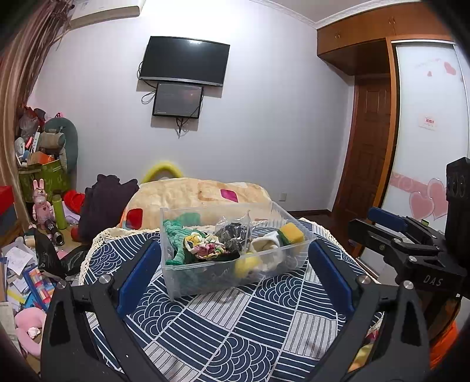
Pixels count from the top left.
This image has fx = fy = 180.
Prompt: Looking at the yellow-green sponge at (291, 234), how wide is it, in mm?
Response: Looks like 36 mm.

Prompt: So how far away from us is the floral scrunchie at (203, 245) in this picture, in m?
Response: It's 0.213 m away.

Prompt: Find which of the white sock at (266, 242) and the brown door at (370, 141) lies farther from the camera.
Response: The brown door sits farther back.

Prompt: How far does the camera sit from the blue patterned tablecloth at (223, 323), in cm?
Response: 19.5 cm or so.

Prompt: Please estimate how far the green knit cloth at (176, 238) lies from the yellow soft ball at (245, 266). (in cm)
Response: Looks like 10.7 cm.

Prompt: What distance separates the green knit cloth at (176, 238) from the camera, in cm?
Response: Depth: 24.6 cm.

